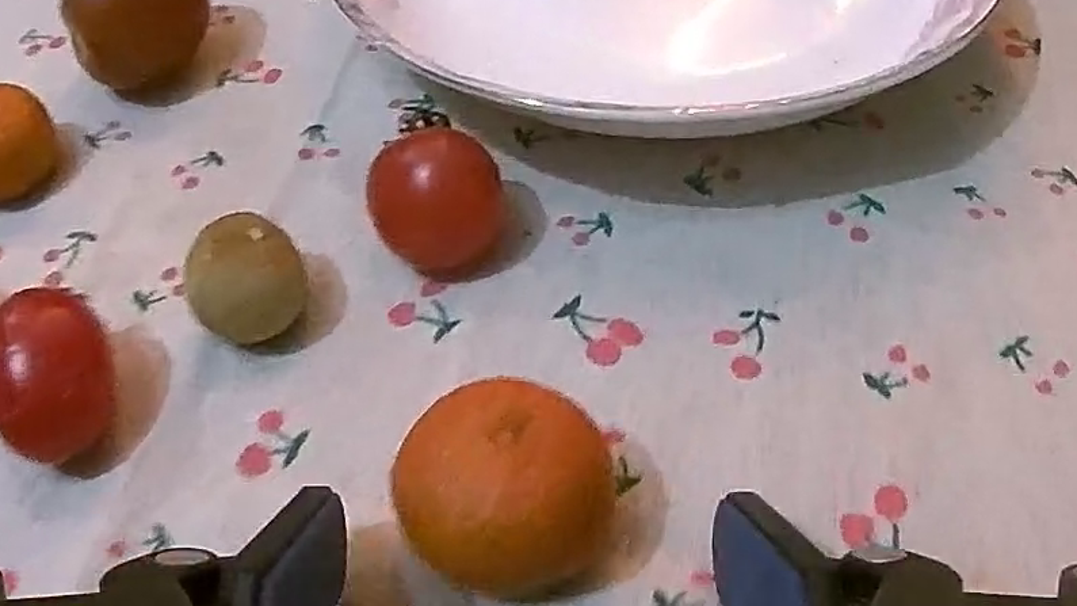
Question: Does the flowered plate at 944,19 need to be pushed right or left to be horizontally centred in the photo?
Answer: left

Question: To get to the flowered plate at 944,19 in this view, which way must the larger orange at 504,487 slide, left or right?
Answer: right

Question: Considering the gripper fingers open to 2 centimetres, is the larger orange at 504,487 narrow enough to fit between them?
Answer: no

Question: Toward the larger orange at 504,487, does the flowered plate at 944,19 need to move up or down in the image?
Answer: down

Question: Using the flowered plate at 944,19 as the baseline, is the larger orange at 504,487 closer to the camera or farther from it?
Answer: closer

